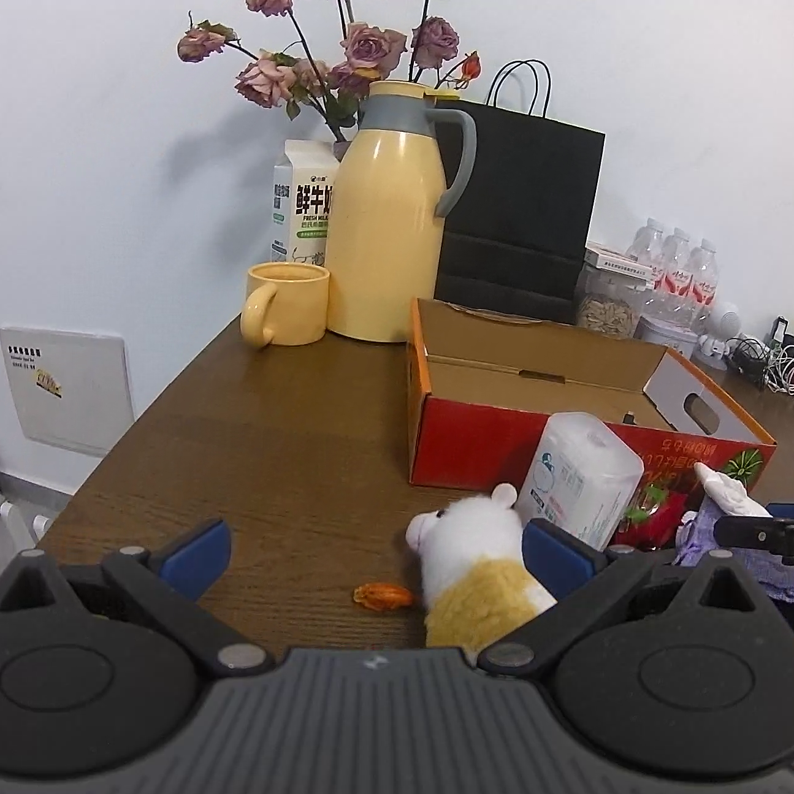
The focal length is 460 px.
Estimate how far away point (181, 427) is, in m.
0.344
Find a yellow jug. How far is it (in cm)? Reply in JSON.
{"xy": [392, 203], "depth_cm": 46.0}
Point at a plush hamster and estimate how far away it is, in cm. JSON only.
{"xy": [480, 593], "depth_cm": 17.2}
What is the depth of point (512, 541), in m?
0.213
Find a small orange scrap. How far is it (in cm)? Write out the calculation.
Position in the image: (374, 596)
Endpoints: (352, 597), (414, 597)
Apparent span = 414 - 352 = 62 px
Physical span ≈ 3.2 cm
Depth = focal length · physical span / apparent span = 460 · 3.2 / 62 = 23.7 cm
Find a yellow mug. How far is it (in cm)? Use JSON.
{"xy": [286, 303], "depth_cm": 47.7}
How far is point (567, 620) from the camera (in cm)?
6.8
